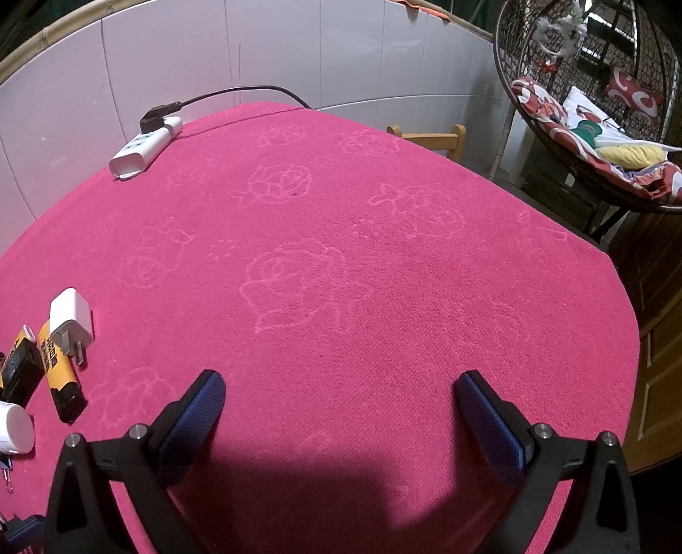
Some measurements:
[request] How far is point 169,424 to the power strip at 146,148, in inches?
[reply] Around 11.9 inches
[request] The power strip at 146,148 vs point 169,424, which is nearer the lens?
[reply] Point 169,424
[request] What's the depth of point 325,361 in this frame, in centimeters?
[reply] Around 11.0 centimeters
